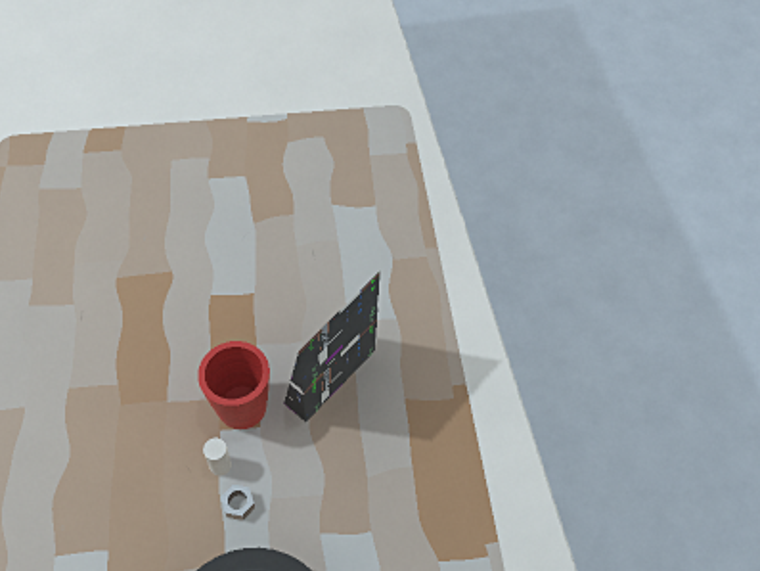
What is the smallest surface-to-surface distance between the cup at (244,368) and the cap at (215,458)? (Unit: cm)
~1.6cm.
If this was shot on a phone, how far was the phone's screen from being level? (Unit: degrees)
~33 degrees.
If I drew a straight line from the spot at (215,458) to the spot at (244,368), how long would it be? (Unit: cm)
~6.8cm.
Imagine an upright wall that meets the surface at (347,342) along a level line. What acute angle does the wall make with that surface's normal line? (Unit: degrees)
~90 degrees.
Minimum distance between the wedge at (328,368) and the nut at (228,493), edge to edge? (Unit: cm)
~6.1cm.
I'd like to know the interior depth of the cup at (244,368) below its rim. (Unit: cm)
~4.9cm.
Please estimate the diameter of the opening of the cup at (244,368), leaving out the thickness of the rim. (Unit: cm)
~3.8cm.
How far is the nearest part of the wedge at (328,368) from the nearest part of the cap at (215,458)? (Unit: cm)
~5.4cm.
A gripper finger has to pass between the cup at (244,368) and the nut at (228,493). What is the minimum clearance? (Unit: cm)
~4.1cm.
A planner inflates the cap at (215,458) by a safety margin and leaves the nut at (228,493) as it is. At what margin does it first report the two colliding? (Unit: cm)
~1.2cm.
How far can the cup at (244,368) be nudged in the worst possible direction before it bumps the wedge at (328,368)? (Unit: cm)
~1.2cm.
